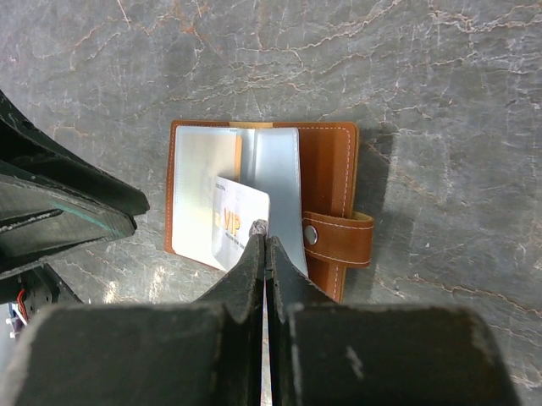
[request] Tell me the distance from the viewpoint to the point at column 418, row 79.
[reply] Roughly 156 millimetres.
[request] What distance separates the point at column 417, row 153 from the camera?
[reply] Roughly 159 millimetres.
[request] I want to know how far the point at column 185, row 91 is from the point at column 418, row 79.
[reply] Roughly 164 millimetres.
[request] Would you say the point at column 441, row 146 is behind the point at column 144, row 238, depth-wise, from the camera's view?
[reply] No.
